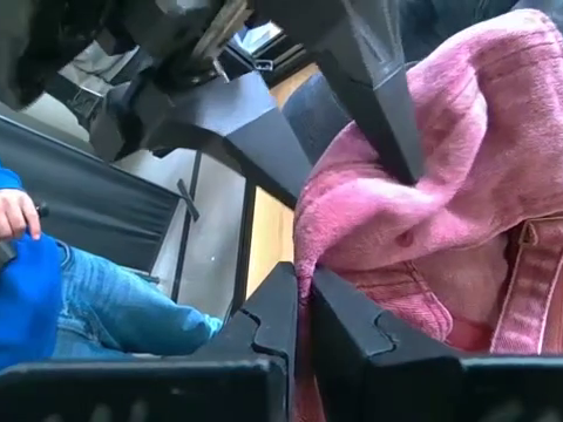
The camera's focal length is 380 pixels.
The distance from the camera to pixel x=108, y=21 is 12.3 centimeters.
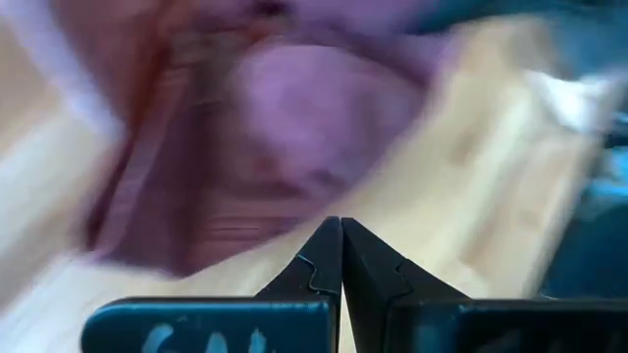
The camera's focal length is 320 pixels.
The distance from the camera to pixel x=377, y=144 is 21.8 centimeters.
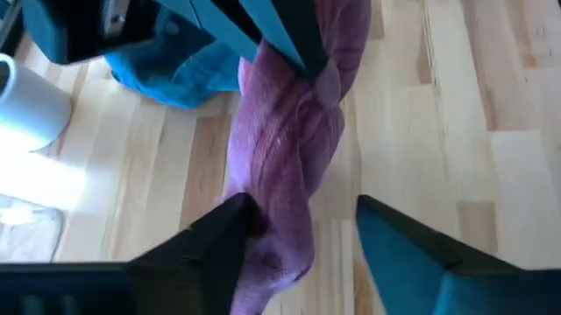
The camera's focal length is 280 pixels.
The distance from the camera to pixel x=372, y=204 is 9.6 centimeters.
